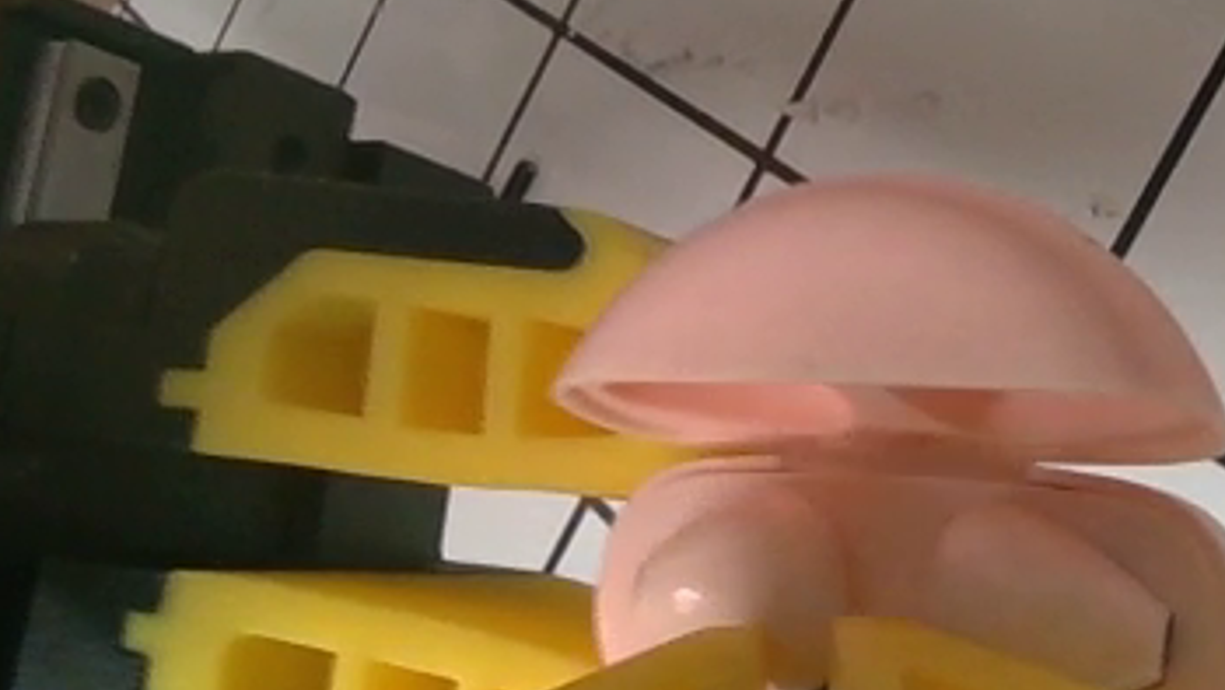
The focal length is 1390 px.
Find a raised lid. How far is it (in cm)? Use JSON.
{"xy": [890, 327], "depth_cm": 9.0}
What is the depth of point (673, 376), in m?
0.094
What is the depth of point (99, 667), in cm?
11.9
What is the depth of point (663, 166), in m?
0.377
